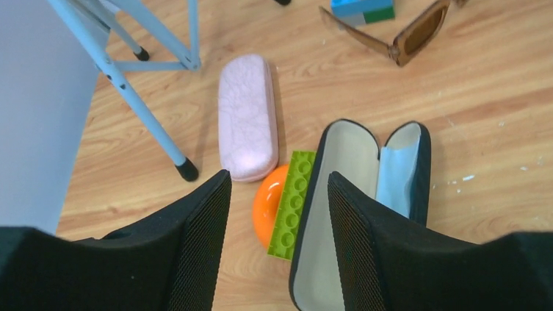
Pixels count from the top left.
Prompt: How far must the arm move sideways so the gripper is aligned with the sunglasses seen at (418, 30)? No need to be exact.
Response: 5 inches to the right

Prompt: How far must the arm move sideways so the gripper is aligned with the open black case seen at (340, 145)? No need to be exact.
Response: 2 inches to the right

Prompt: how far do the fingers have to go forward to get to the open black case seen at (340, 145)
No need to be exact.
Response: 3 inches

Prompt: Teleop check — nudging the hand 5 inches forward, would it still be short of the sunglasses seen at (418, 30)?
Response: yep

